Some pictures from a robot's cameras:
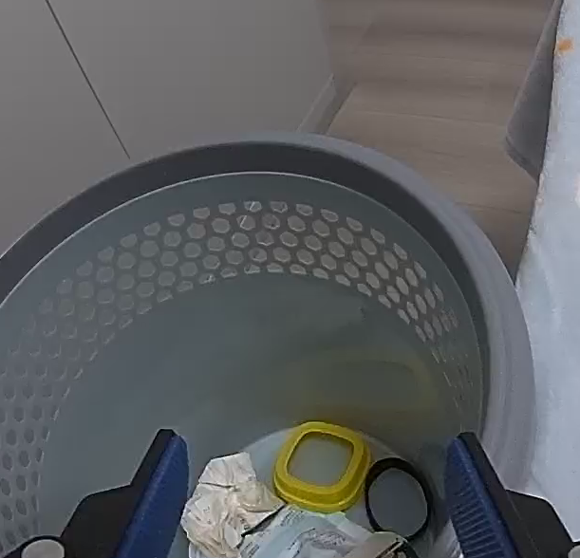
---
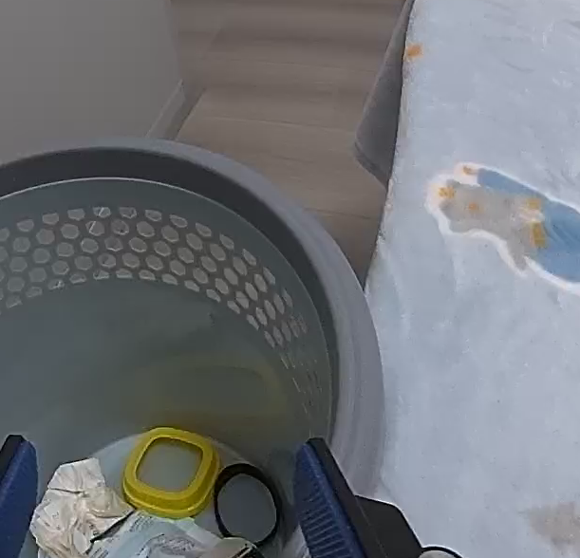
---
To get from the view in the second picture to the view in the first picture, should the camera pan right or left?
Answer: Left.
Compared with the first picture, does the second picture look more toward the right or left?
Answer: Right.
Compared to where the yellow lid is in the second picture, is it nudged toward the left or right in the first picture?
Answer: Right.
